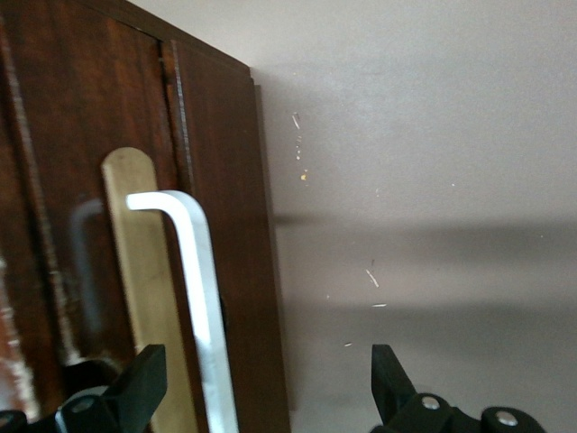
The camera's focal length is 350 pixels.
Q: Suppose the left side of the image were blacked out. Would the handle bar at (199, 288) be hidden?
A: yes
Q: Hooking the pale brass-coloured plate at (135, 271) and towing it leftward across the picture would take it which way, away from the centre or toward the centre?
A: away from the centre
